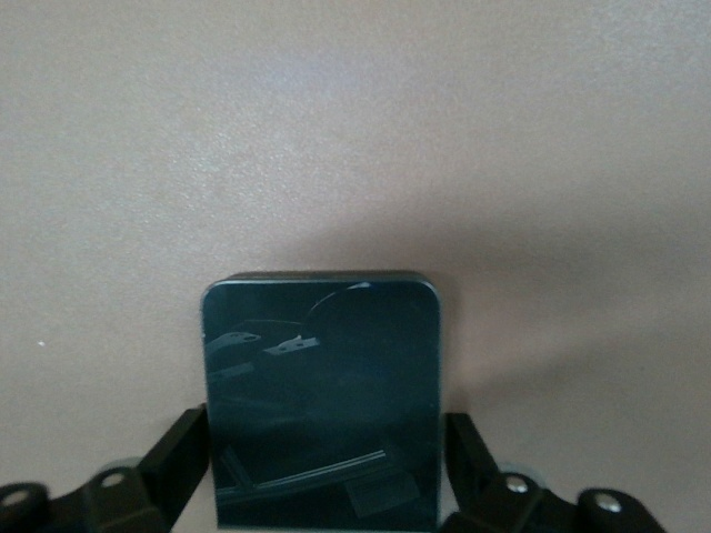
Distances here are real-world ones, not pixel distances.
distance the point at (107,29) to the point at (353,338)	129 mm
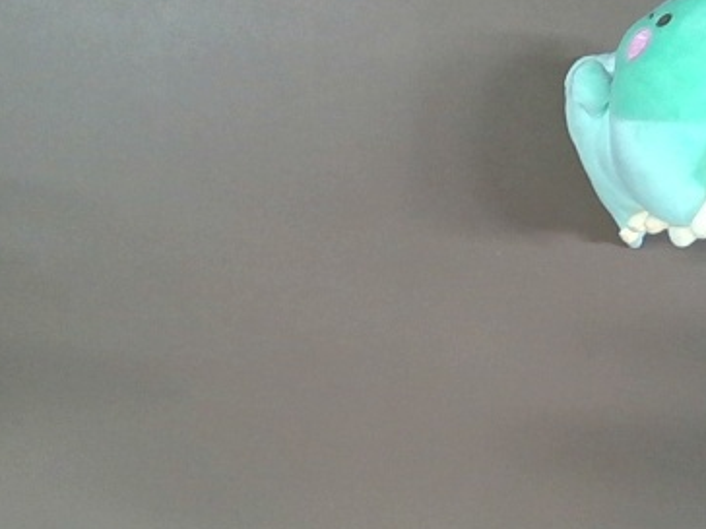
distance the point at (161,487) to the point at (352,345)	203 mm
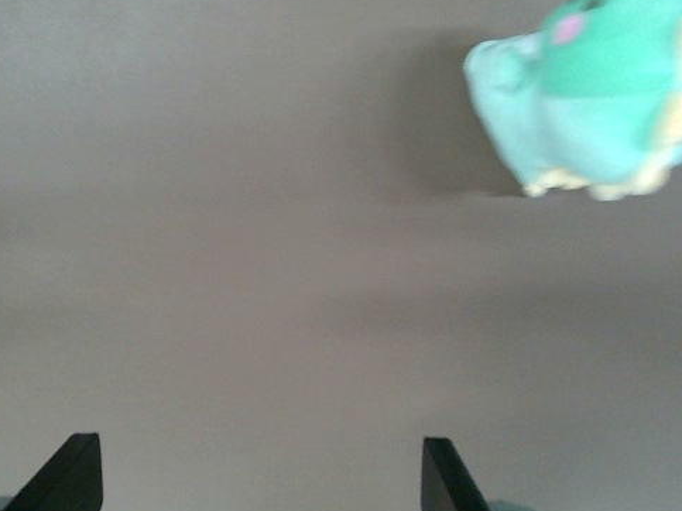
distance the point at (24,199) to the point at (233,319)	217 mm
